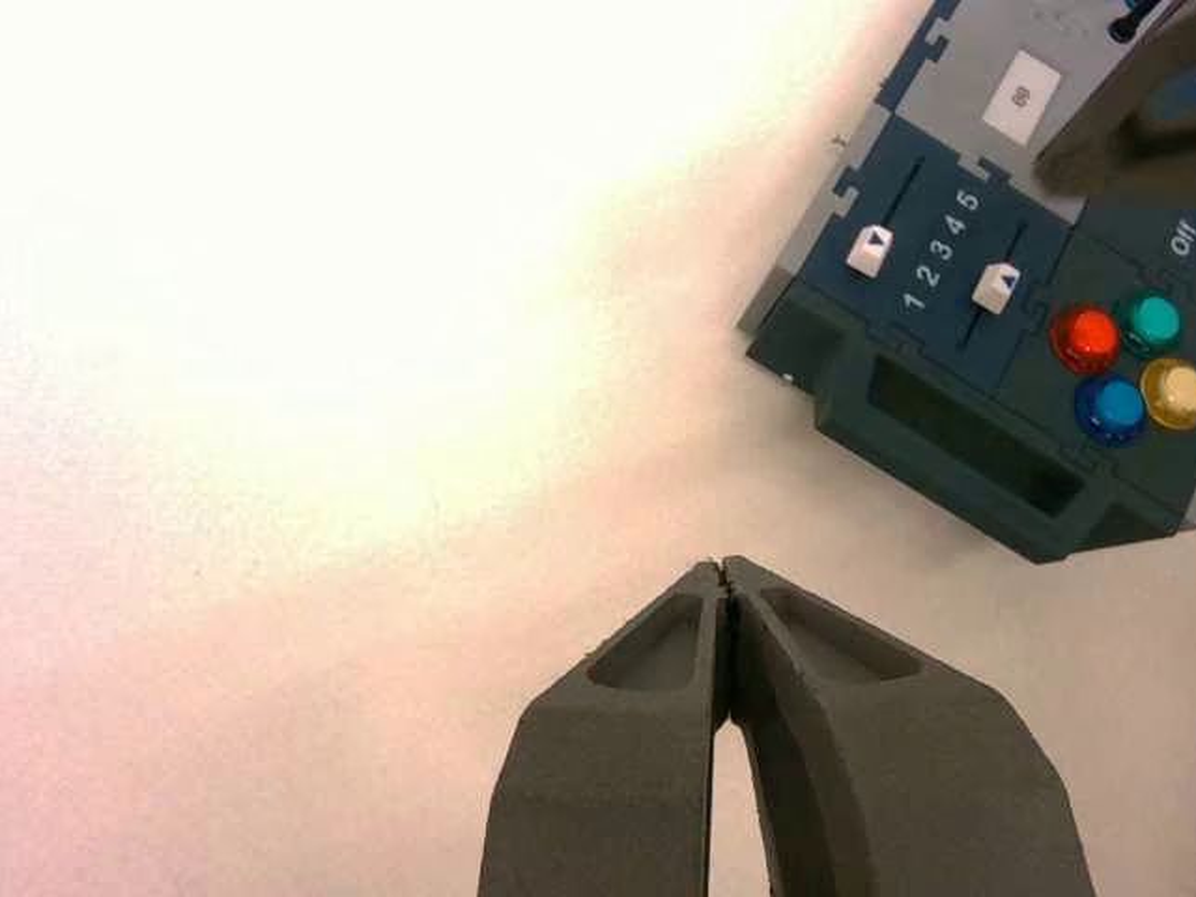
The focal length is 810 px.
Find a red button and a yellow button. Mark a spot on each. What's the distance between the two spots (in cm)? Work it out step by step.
Red button: at (1086, 341), depth: about 35.0 cm
Yellow button: at (1174, 387), depth: about 35.2 cm
Gap across the image: about 4.5 cm
Depth gap = 35.2 - 35.0 = 0.2 cm
Distance = sqrt(gap across the image^2 + depth gap^2) = sqrt(4.5^2 + 0.2^2) = 4.5 cm
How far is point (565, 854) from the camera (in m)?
0.069
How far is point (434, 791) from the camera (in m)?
0.360
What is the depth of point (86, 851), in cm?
33.6
